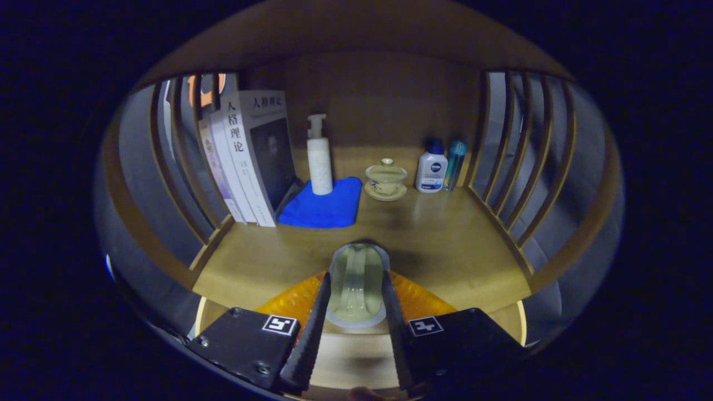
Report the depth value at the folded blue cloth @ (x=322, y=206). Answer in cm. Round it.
Somewhere near 32 centimetres.
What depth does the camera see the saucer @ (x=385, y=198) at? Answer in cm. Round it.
Somewhere near 35 centimetres.
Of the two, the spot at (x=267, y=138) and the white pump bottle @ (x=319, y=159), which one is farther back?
The farther one is the white pump bottle @ (x=319, y=159).
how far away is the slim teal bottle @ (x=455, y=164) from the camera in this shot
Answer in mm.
Around 360 millimetres.
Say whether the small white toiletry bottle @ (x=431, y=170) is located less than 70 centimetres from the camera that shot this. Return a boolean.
true
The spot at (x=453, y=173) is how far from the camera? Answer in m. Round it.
The depth is 0.38 metres.
